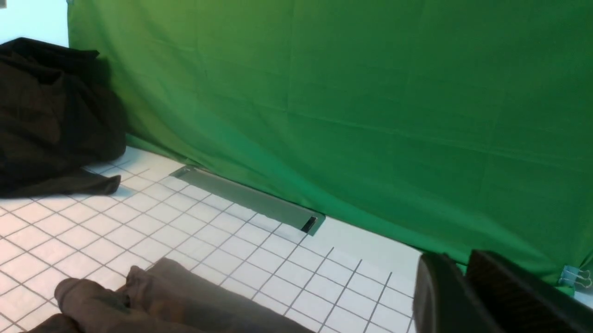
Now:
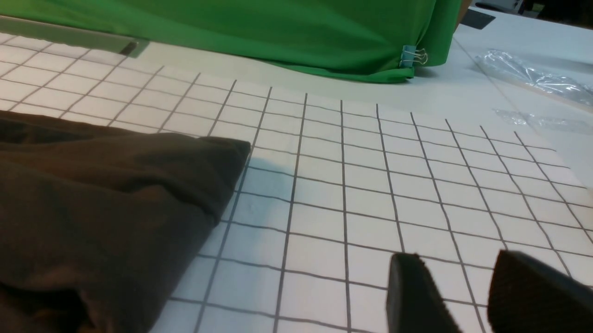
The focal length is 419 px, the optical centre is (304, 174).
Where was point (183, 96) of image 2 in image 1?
[345, 287]
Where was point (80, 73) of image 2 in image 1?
[271, 249]
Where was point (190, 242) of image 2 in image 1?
out of view
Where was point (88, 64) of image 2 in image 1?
[278, 240]
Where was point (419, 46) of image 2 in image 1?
[582, 269]
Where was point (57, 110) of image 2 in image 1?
[252, 289]
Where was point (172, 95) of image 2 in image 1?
[336, 284]
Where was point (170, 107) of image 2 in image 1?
[333, 299]
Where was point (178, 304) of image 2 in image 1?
out of view
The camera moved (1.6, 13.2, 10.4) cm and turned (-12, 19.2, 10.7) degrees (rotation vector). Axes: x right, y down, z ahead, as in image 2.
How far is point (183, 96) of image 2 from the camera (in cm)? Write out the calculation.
In image 1: (345, 287)
Lens distortion: small
With the camera's turn undone = (345, 287) rotated by (12, -19.2, -10.7) degrees = (216, 201)
Shift in y = 201 - 96 = 105 px
Pixels from centre = 201 - 174 = 27 px
Depth = (focal length · move down - pixels from centre · move ahead) / shift = (419 · 13.2 - 27 · 10.4) / 105 = (5530.8 - 280.8) / 105 = 5250 / 105 = 50.0 cm
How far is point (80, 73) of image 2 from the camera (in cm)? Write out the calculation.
In image 1: (271, 249)
Lens distortion: small
With the camera's turn undone = (271, 249) rotated by (12, -19.2, -10.7) degrees = (130, 182)
Shift in y = 182 - 73 = 109 px
Pixels from centre = 182 - 174 = 8 px
Depth = (focal length · move down - pixels from centre · move ahead) / shift = (419 · 13.2 - 8 · 10.4) / 109 = (5530.8 - 83.2) / 109 = 5447.6 / 109 = 50.0 cm
